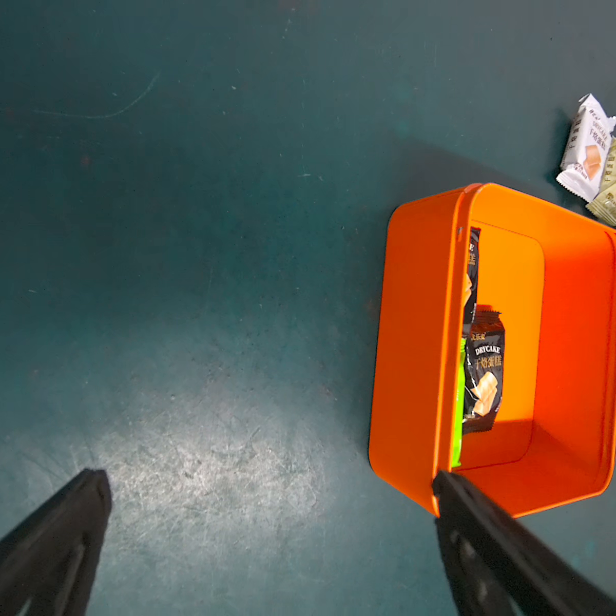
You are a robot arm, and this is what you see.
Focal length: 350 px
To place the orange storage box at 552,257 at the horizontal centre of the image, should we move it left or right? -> left
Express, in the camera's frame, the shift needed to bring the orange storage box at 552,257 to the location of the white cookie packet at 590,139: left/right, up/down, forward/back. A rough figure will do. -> right: 47 mm; up: 101 mm; forward: 15 mm
